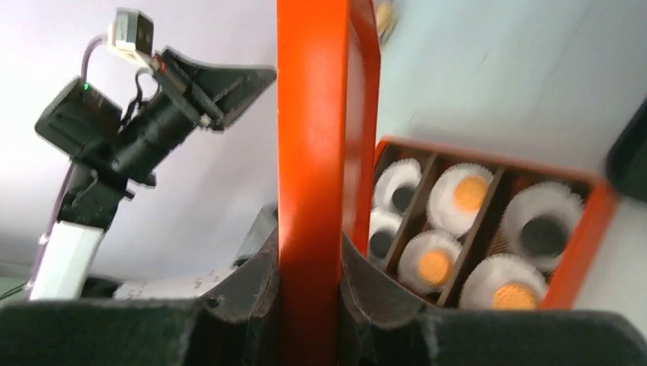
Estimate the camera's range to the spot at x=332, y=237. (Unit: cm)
approx. 8.8 cm
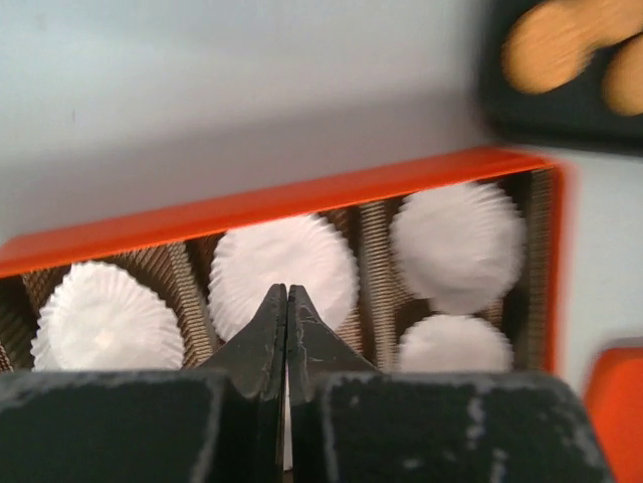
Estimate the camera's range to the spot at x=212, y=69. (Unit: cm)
approx. 23.3 cm
